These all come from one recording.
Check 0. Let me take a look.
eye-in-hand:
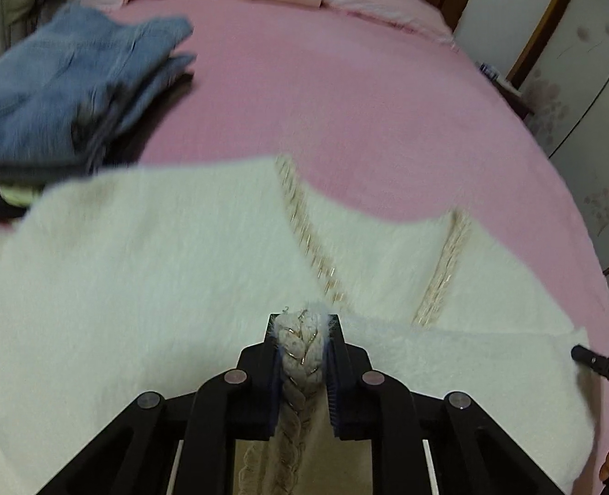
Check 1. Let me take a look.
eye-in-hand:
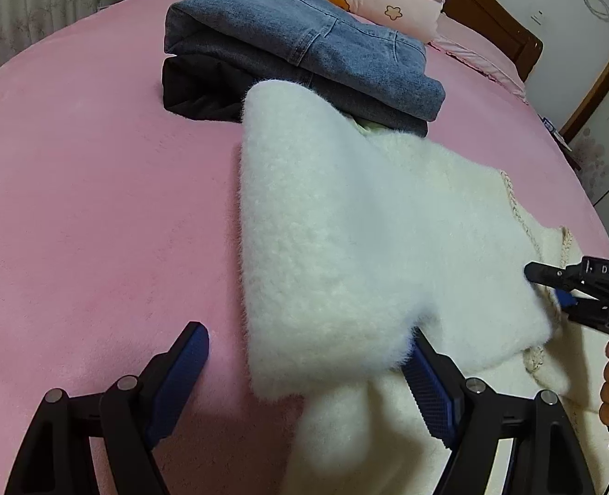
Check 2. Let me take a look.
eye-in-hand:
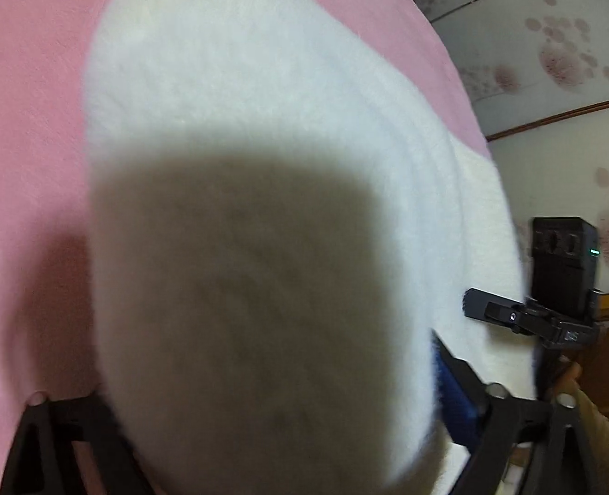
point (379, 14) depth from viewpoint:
26 centimetres
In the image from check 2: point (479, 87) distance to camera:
98 centimetres
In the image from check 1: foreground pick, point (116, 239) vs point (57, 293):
point (57, 293)
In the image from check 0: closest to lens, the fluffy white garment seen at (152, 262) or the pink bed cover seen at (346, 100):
the fluffy white garment
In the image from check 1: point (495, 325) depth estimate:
17 centimetres
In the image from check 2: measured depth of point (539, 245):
21 centimetres
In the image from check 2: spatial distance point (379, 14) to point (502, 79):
110 centimetres
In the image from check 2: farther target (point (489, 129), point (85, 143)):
point (489, 129)
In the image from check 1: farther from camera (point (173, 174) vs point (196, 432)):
point (173, 174)
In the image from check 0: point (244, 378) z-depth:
8 centimetres
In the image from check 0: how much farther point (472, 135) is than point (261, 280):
23 centimetres
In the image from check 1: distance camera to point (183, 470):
10 centimetres
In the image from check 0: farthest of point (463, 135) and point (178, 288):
point (463, 135)
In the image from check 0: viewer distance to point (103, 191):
19 centimetres
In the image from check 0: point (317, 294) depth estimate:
19 centimetres
